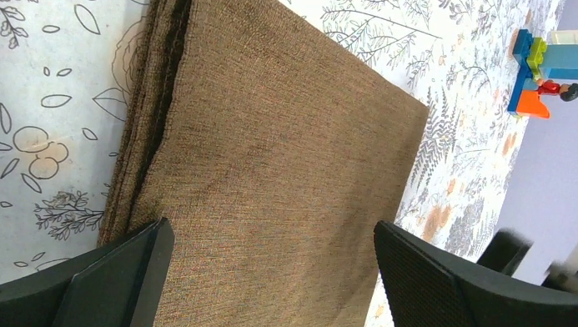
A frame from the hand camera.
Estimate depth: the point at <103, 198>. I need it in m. 0.129
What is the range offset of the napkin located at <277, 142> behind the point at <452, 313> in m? 0.106
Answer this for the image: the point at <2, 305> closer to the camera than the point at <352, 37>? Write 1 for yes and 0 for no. 1
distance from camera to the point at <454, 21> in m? 0.324
